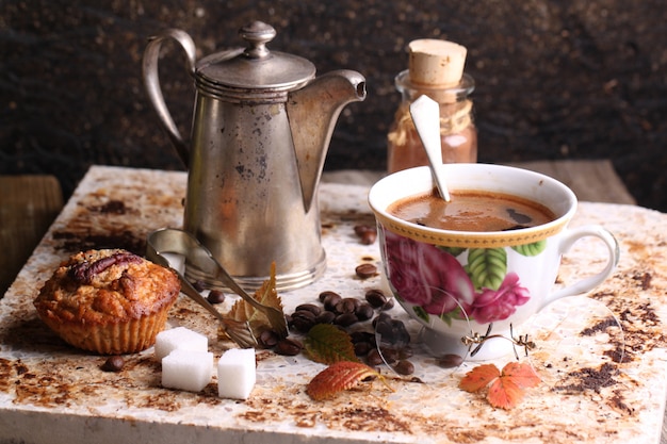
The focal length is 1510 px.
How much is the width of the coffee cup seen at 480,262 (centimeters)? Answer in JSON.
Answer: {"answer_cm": 8.6}
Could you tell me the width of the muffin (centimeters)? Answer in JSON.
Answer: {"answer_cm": 6.5}
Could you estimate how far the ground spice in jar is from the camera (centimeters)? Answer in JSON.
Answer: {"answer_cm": 81.0}
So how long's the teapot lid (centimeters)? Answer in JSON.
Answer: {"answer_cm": 5.7}
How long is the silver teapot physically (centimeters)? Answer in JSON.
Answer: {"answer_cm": 13.0}
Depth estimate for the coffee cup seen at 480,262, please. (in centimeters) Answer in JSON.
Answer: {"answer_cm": 65.8}
